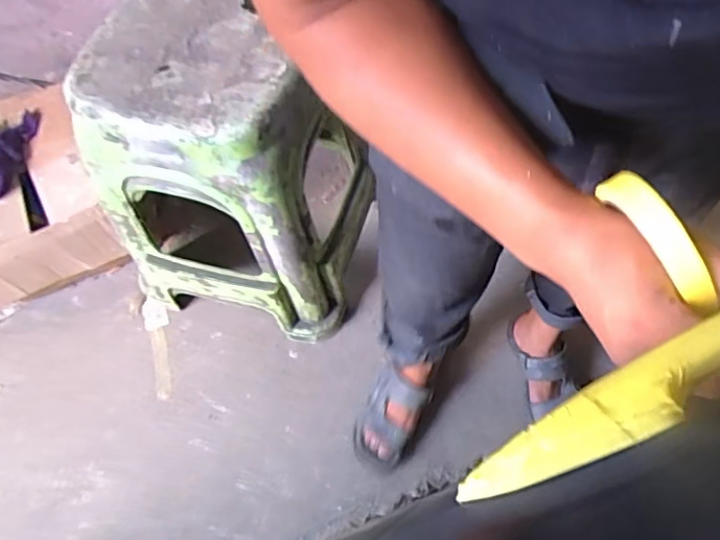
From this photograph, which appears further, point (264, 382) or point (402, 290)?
point (264, 382)

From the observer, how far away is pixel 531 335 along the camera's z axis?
1041mm

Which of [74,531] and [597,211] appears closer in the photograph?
[597,211]

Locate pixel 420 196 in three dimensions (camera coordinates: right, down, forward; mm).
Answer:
(59, -67, 556)

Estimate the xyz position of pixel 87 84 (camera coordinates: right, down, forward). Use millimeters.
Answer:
(-338, -236, 842)

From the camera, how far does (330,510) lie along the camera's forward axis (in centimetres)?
104.7

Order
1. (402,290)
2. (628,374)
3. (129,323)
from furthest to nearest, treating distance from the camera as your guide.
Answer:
(129,323)
(402,290)
(628,374)

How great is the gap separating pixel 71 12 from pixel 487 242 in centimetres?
95.2

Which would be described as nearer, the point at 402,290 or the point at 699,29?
the point at 699,29

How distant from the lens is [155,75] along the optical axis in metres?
0.848

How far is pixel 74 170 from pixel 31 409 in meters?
0.446

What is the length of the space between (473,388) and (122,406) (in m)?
0.644

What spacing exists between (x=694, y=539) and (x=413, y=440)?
0.945 metres

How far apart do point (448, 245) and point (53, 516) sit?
884mm

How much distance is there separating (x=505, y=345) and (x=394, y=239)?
1.821ft

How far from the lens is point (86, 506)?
1.103 m

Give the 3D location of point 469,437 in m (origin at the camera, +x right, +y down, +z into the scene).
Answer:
(0.201, 0.300, 1.061)

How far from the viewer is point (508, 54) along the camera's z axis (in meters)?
0.342

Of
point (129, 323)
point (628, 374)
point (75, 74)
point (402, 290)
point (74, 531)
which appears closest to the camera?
point (628, 374)

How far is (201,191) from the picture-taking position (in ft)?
2.889

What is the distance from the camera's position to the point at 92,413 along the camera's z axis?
3.884 ft

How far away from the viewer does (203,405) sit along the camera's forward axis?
116.4 cm

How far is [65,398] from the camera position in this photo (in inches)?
47.43
